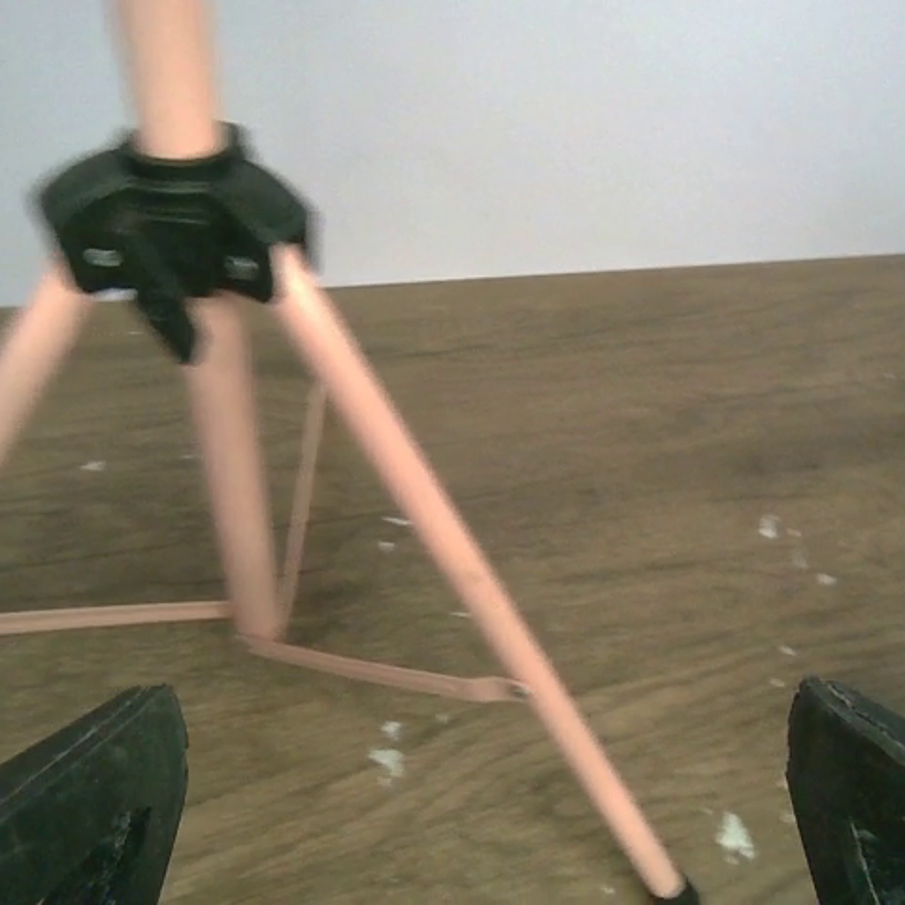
Q1. Turning the camera which way, left or right, would succeed in moving the black plastic hub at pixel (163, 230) toward the centre of the frame?
A1. left

Q2. To set a cup down as far from the black plastic hub as possible, which side of the image should it go on, left or right?
A2. right

